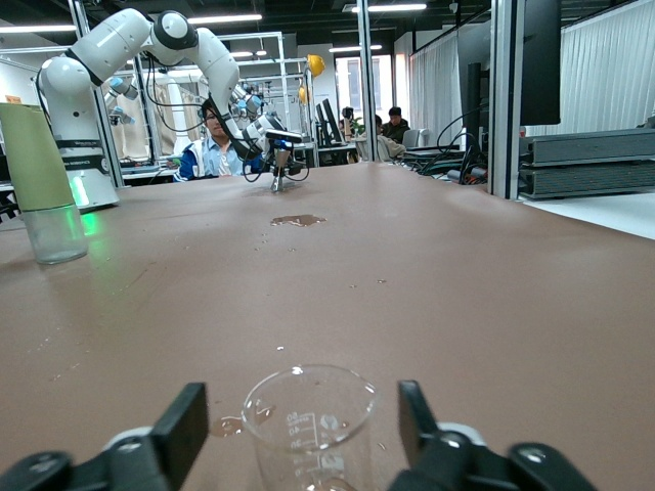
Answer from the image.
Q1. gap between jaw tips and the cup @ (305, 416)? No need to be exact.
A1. 7 cm.

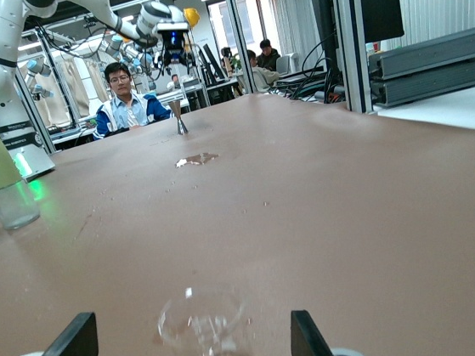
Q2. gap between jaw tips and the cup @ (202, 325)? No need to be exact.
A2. 11 cm.

